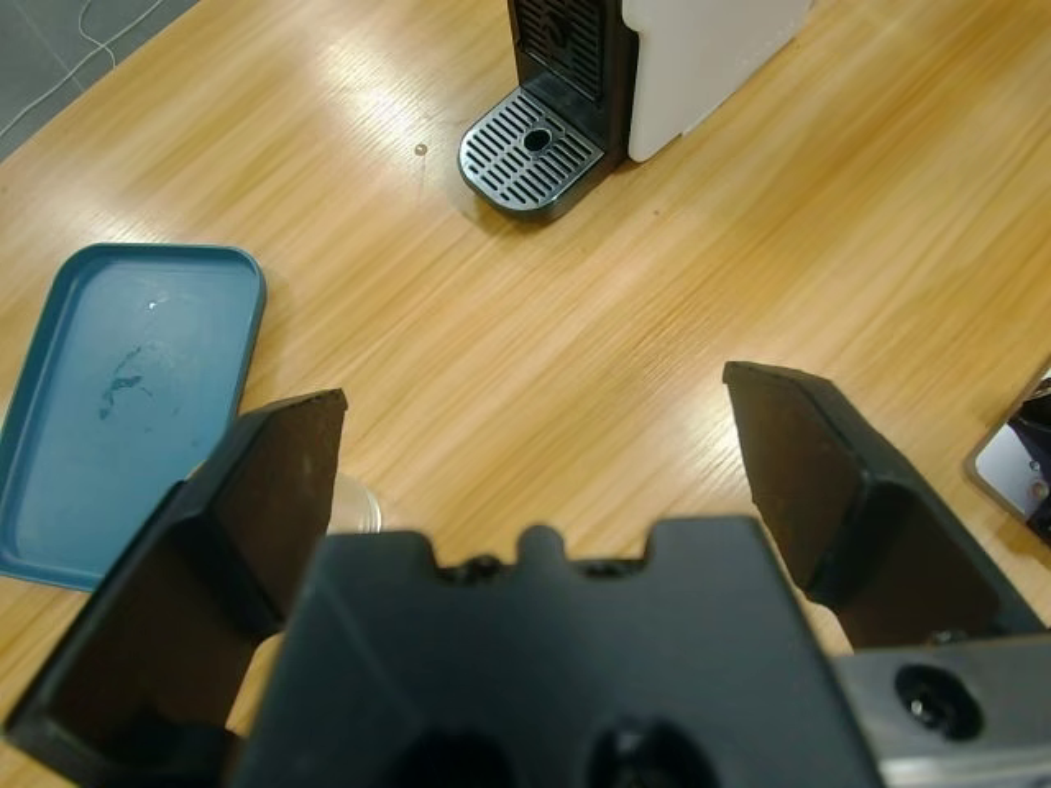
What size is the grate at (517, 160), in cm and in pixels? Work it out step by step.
Actual span ≈ 7.4 cm
Endpoints: (484, 194), (559, 119)
Span in pixels = sqrt((559 - 484)^2 + (194 - 119)^2) = 106 px
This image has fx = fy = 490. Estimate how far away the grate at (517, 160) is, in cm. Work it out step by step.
Depth = focal length * actual span / span in pixels = 490 * 7.4 / 106 = 34.2 cm
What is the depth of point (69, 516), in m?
0.319
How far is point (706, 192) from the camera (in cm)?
33.3
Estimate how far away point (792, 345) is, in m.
0.303
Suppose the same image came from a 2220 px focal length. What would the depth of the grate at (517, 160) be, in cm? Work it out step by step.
Depth = focal length * actual span / span in pixels = 2220 * 7.4 / 106 = 155.0 cm
